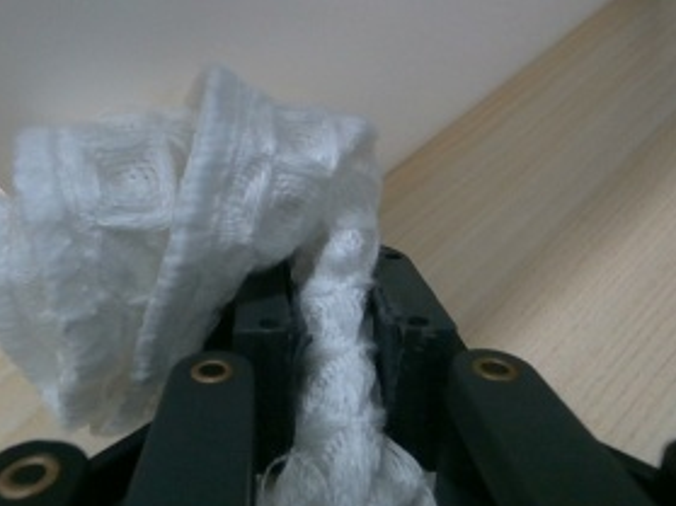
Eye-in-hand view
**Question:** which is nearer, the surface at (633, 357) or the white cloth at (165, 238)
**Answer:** the white cloth at (165, 238)

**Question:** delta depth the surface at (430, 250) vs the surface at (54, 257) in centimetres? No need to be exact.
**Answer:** 9 centimeters

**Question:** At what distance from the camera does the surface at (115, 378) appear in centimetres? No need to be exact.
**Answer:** 8 centimeters

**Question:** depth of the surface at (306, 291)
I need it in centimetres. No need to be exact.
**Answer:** 9 centimeters

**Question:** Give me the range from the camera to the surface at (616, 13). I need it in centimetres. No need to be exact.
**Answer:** 20 centimeters

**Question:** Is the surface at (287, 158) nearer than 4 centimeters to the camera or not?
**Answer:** no

